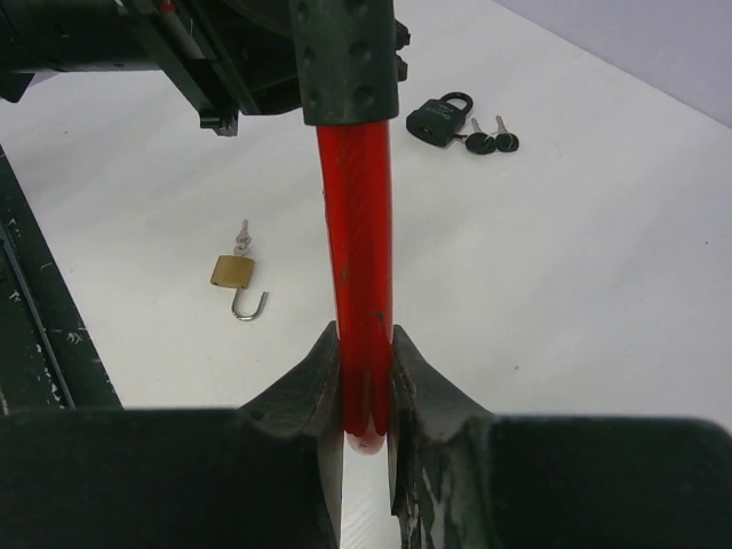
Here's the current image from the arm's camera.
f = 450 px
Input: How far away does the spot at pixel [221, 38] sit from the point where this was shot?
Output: 7in
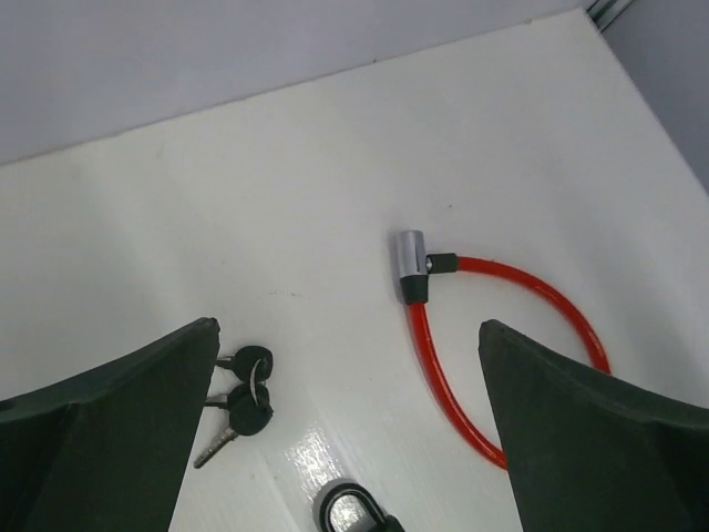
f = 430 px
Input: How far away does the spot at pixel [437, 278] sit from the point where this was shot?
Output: 15in
